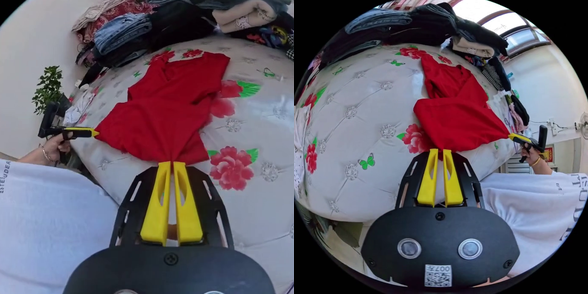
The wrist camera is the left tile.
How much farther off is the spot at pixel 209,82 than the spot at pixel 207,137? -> Along the viewing axis, the spot at pixel 209,82 lies beyond the spot at pixel 207,137 by 1.7 inches.
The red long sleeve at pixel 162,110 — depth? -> The photo places the red long sleeve at pixel 162,110 at a depth of 11.5 inches.
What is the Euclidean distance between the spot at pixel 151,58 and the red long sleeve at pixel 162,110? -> The vector from the spot at pixel 151,58 to the red long sleeve at pixel 162,110 has a length of 18.9 inches.
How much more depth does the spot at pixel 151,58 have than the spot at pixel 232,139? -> Compared with the spot at pixel 232,139, the spot at pixel 151,58 is farther from the lens by 14.6 inches.
